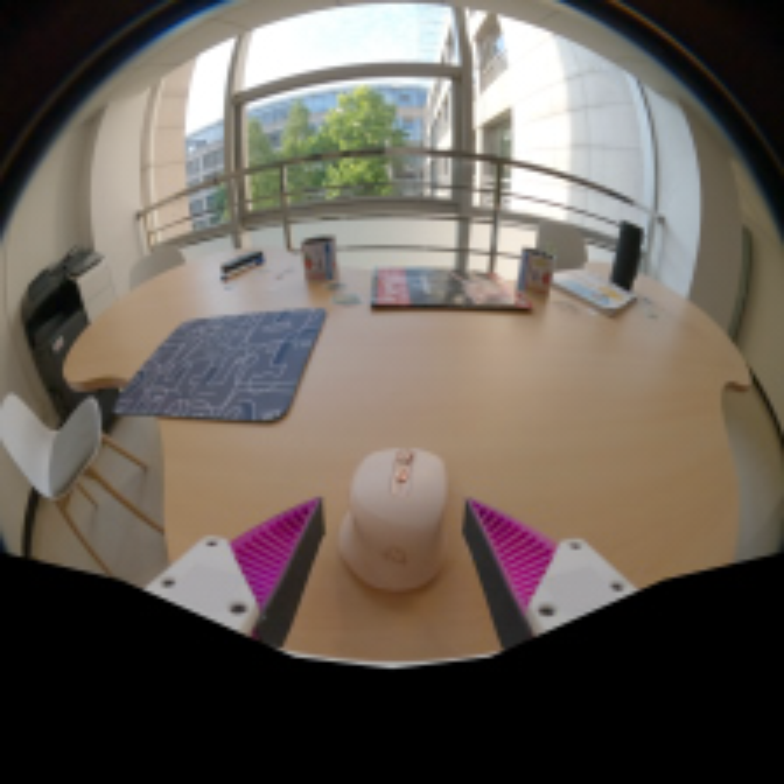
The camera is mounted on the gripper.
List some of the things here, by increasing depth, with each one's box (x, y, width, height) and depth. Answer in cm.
1. beige computer mouse: [340, 448, 108, 144], 16.4 cm
2. dark blue mouse pad: [116, 308, 210, 116], 35.7 cm
3. small card box: [518, 248, 35, 46], 51.1 cm
4. colorful board game box: [371, 266, 161, 46], 54.0 cm
5. small card box: [301, 238, 39, 42], 55.1 cm
6. white booklet: [553, 270, 84, 45], 55.8 cm
7. black rectangular speaker: [609, 220, 35, 70], 57.7 cm
8. white chair: [130, 245, 56, 45], 113.8 cm
9. white chair: [536, 220, 52, 50], 127.0 cm
10. metal railing: [136, 147, 526, 126], 155.0 cm
11. green tree: [248, 119, 32, 91], 155.9 cm
12. green tree: [206, 182, 22, 42], 158.5 cm

